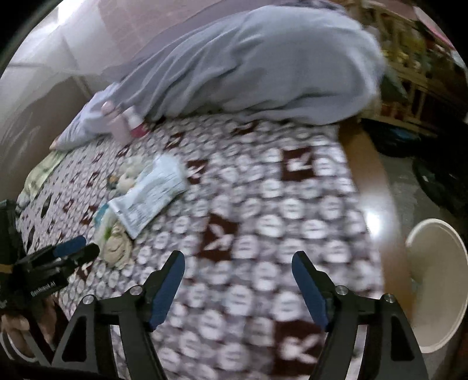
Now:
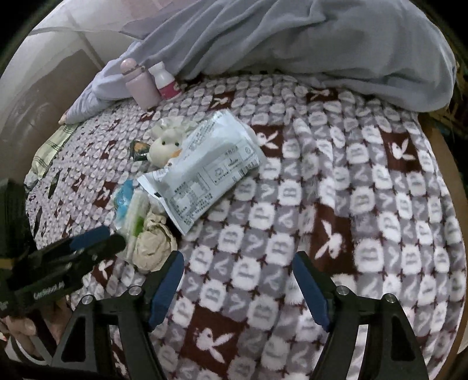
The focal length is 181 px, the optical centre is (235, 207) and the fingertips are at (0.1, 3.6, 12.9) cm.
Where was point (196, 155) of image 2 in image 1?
[141, 186]
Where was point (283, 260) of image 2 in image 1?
[189, 252]
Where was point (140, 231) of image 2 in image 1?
[108, 237]
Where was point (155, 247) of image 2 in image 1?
[116, 246]
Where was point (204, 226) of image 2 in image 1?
[148, 233]
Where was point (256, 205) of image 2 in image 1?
[179, 218]
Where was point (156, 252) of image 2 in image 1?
[117, 250]
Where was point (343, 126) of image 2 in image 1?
[252, 153]
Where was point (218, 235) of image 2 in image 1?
[155, 238]
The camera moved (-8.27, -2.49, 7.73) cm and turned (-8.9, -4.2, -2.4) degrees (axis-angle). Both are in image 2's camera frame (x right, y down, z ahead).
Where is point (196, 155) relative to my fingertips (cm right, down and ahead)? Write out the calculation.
Match in image 1: (141, 186)
Lens distortion: too large to triangulate
Depth ~ 16.2 cm
Right of the camera ~ -3.6 cm
Down from the camera ~ -4.9 cm
From the fingertips = (right, down, depth) - fingertips = (-3.6, -4.9, 16.2) - (0.1, 3.6, 12.9) = (-3.7, -8.5, 3.3) cm
If I closed now, would that point be between the fingertips? no
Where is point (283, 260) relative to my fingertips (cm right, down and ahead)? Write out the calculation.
Match in image 1: (189, 252)
Lens distortion: too large to triangulate
Depth ~ 14.2 cm
Right of the camera ~ 4.0 cm
Down from the camera ~ 4.4 cm
From the fingertips = (right, down, depth) - fingertips = (4.0, 4.4, 14.2) - (0.1, 3.6, 12.9) = (3.9, 0.8, 1.3) cm
If I closed now, would that point be between the fingertips? maybe
